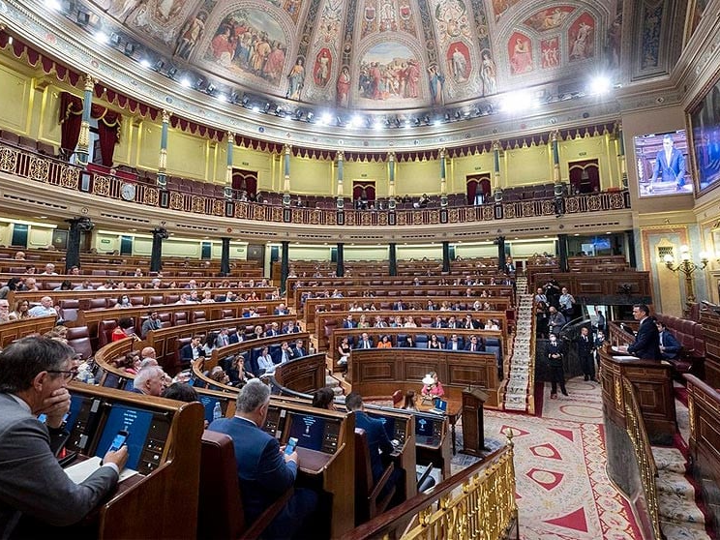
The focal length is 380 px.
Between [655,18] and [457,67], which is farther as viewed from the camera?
[457,67]

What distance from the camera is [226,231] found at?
14.5 meters

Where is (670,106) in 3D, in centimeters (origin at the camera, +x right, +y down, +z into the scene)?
(1009, -529, 1176)

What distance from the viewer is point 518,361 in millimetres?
8227

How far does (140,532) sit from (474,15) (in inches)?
761

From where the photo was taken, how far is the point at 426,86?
1781cm

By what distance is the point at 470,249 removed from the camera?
1889 cm

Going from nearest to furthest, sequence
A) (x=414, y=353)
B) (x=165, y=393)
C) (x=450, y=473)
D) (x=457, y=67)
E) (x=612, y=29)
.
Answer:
(x=165, y=393) → (x=450, y=473) → (x=414, y=353) → (x=612, y=29) → (x=457, y=67)

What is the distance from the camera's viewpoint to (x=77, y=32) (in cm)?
1122

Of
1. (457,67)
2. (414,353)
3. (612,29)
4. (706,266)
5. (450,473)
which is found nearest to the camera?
(450,473)

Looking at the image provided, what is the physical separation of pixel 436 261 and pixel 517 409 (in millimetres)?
11369

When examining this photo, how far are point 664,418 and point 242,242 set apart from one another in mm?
15104

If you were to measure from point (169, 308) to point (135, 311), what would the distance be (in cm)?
76

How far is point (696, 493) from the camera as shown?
335cm

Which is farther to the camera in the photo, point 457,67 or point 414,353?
point 457,67

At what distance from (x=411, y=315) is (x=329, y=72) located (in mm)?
12854

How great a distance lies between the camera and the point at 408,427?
3.47 m

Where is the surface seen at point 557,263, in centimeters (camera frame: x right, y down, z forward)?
(813, -25, 1509)

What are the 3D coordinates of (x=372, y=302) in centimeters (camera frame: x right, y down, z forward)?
(41, 101, 1180)

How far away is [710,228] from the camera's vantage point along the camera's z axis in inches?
388

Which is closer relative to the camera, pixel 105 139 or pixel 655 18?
pixel 655 18

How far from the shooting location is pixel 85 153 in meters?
11.5

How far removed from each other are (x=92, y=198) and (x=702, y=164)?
17.3 meters
